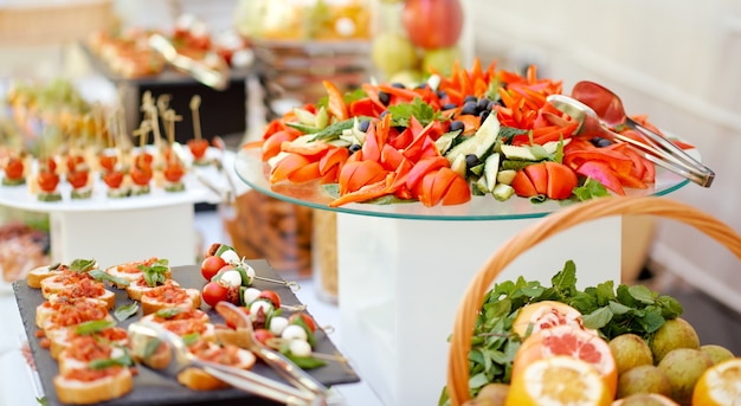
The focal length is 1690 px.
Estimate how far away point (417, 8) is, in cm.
265.7
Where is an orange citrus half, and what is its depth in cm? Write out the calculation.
Pixel: (569, 348)
Opposite edges: (523, 342), (614, 361)
Size in the image = sqrt((614 - 523)^2 + (361 - 342)^2) = 93 px
Actual size ≈ 9.1 cm
Depth = focal length * actual size / size in the image = 1690 * 9.1 / 93 = 165.4 cm
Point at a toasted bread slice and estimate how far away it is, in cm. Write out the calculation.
Pixel: (214, 356)
Opposite edges: (178, 381), (249, 350)
Size in the image = sqrt((249 - 178)^2 + (381 - 350)^2) = 77 px
Actual size ≈ 7.3 cm
Depth = focal length * actual size / size in the image = 1690 * 7.3 / 77 = 160.2 cm
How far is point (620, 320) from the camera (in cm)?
177.0
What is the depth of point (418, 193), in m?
1.845
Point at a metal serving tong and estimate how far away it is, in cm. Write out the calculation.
Pixel: (649, 150)
Opposite edges: (548, 98), (714, 178)
Size in the image = sqrt((714 - 548)^2 + (178 - 98)^2) = 184 px
Actual size ≈ 21.0 cm
Depth = focal length * actual size / size in the image = 1690 * 21.0 / 184 = 192.9 cm
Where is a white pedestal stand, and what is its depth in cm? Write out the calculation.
Pixel: (124, 234)
Opposite edges: (50, 237), (194, 233)
Size in the image = sqrt((194 - 50)^2 + (237 - 233)^2) = 144 px
Actual size ≈ 19.4 cm
Depth = focal length * actual size / size in the image = 1690 * 19.4 / 144 = 227.7 cm
